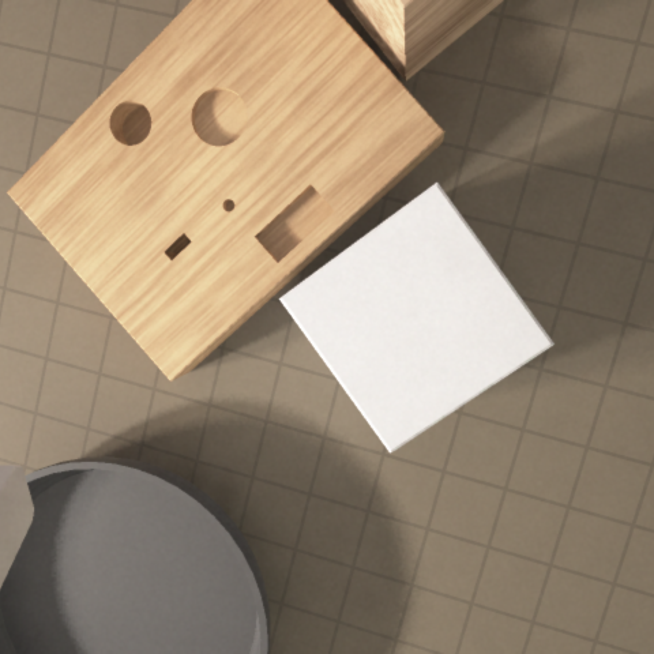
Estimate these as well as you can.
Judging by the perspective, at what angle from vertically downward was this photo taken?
9°
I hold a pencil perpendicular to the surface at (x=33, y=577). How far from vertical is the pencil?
0°
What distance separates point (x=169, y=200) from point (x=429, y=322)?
10.8 cm
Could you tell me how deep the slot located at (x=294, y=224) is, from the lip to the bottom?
0.5 cm
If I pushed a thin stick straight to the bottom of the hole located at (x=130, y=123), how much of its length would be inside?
1.2 cm
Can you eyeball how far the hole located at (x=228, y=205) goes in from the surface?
0.5 cm
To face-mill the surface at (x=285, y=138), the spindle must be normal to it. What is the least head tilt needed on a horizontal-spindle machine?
90°
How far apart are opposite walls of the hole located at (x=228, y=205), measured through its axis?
0.5 cm
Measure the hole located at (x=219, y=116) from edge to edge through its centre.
2.1 cm
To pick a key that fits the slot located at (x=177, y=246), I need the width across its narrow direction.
0.5 cm
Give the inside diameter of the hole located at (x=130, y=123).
1.6 cm
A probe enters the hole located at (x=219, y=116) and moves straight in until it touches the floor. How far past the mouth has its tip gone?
0.4 cm
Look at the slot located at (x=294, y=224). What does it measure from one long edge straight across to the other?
1.3 cm
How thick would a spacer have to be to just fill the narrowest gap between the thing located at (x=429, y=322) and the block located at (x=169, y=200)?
0.7 cm
